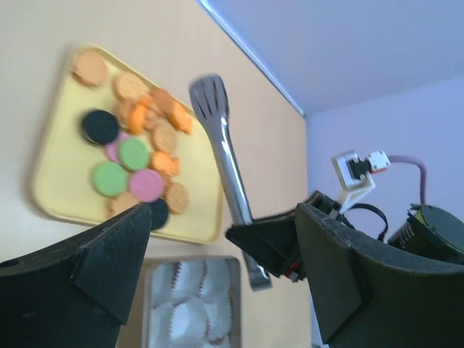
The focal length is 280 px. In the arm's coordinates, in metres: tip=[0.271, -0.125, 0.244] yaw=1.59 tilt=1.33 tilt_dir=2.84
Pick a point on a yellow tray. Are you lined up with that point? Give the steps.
Yellow tray: at (63, 191)
Going straight down, the gripper lands at: (43, 235)
Error right in the picture ≈ 0.011 m
Error up in the picture ≈ 0.050 m
Picture right, in the arm's axes = (cos(yaw), sin(yaw)) = (cos(1.59), sin(1.59)) = (-0.019, 1.000)
Picture up, in the arm's axes = (-sin(yaw), cos(yaw)) = (-1.000, -0.019)
Move = error right · picture right + error up · picture up = 0.011 · (-0.019, 1.000) + 0.050 · (-1.000, -0.019) = (-0.050, 0.010) m
Goal = tip + move = (0.271, -0.125) + (-0.050, 0.010) = (0.221, -0.115) m
Distance to move = √((-0.050)² + 0.010²) = 0.051 m
Lined up (within 0.02 m)? 0.051 ≥ 0.02, so no
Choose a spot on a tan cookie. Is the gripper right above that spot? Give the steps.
Tan cookie: at (90, 69)
Going straight down, the gripper lands at: (43, 235)
Error right in the picture ≈ 0.011 m
Error up in the picture ≈ 0.202 m
Picture right, in the arm's axes = (cos(yaw), sin(yaw)) = (cos(1.59), sin(1.59)) = (-0.019, 1.000)
Picture up, in the arm's axes = (-sin(yaw), cos(yaw)) = (-1.000, -0.019)
Move = error right · picture right + error up · picture up = 0.011 · (-0.019, 1.000) + 0.202 · (-1.000, -0.019) = (-0.202, 0.007) m
Goal = tip + move = (0.271, -0.125) + (-0.202, 0.007) = (0.069, -0.118) m
Distance to move = √((-0.202)² + 0.007²) = 0.202 m
Lined up (within 0.02 m)? 0.202 ≥ 0.02, so no
